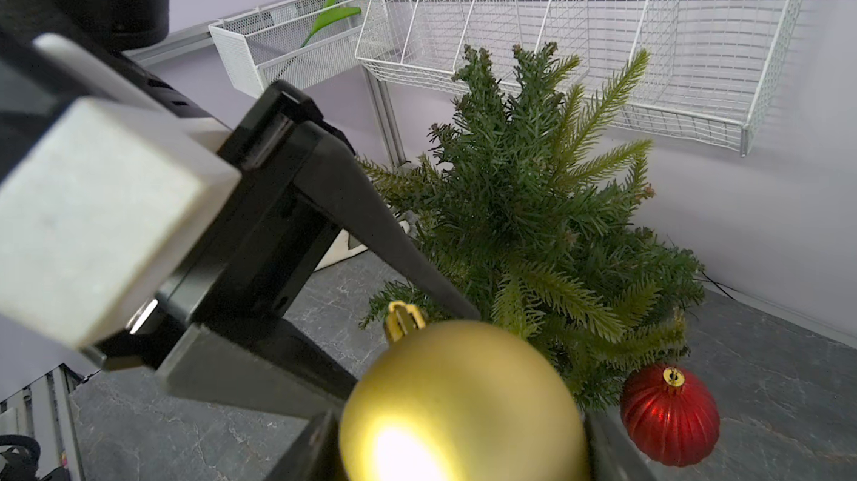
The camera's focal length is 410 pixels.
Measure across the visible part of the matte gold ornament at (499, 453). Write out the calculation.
True span ≈ 4.8 cm
Endpoints: (338, 439), (588, 461)
Span in the image = √((588 - 338)² + (461 - 439)²) = 251 px
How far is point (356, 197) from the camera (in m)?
0.123
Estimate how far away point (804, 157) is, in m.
0.437
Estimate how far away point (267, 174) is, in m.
0.116
